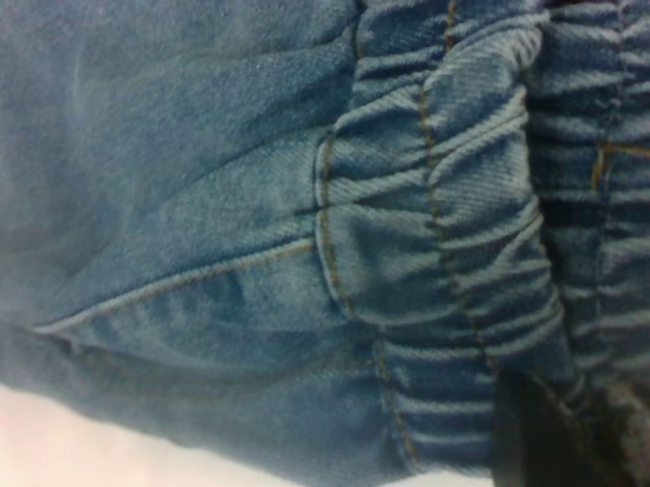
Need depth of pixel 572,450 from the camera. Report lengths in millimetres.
93 mm
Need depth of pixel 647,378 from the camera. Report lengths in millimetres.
117 mm
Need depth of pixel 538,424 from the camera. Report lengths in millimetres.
100 mm
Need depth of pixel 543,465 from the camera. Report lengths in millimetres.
89 mm
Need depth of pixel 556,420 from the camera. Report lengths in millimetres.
101 mm
